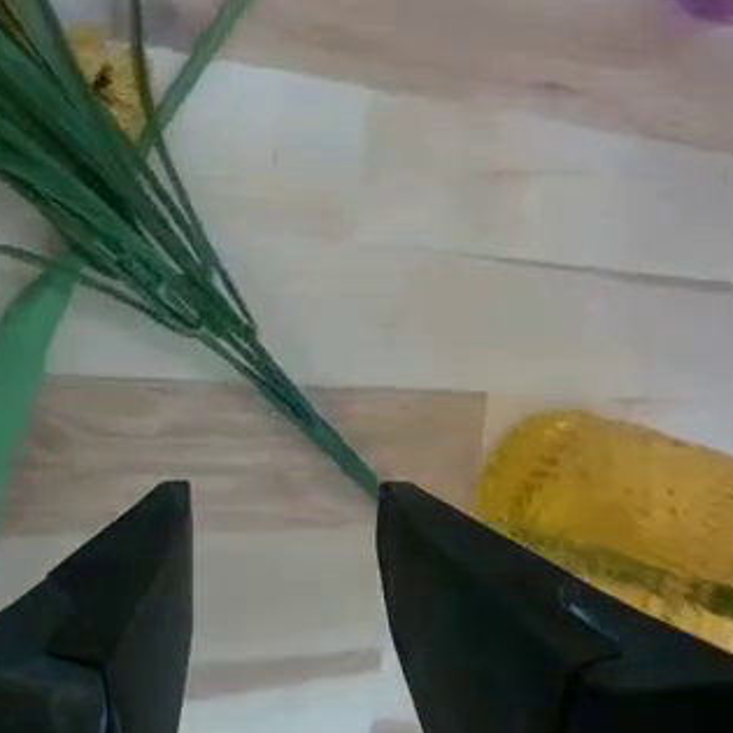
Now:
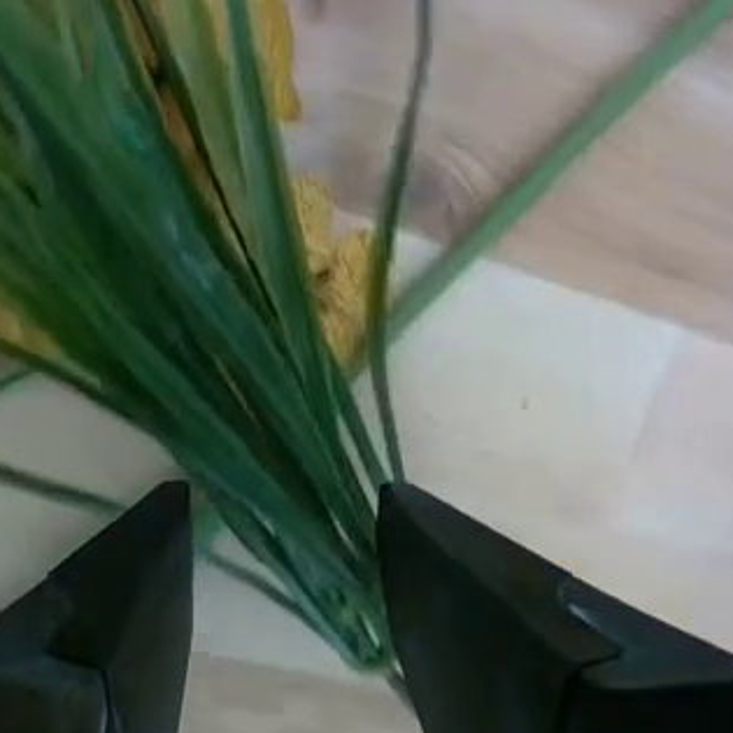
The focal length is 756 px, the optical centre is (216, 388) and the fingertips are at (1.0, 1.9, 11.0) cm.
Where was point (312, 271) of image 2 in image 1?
[92, 75]
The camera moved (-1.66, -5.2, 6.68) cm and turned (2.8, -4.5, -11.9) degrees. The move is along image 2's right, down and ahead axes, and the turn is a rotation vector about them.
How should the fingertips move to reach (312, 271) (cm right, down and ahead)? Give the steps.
In image 1: (92, 75)
Lens distortion: small
With the camera's turn undone = (92, 75) rotated by (-2.8, 4.5, 11.9) degrees = (215, 107)
Disparity in y = 107 - 271 = -164 px
Pixels from centre = 107 - 388 = -281 px
Depth = (focal length * move down - pixels from centre * move ahead) / disparity = (756 * (-5.2) - (-281) * 6.68) / (-164) = (-3931.2 - (-1877.08)) / (-164) = -2054.12 / (-164) = 12.5 cm
Right of the camera = (x - centre x) * depth / focal length = (312 - 216) * 12.5 / 756 = 1.6 cm
Down from the camera = (y - centre y) * depth / focal length = (271 - 388) * 12.5 / 756 = -1.9 cm
Offset = (right, down, depth) - fingertips = (1.6, -1.9, 12.5) - (1.0, 1.9, 11.0) = (0.6, -3.8, 1.5) cm
Would the fingertips close on that exact spot? no
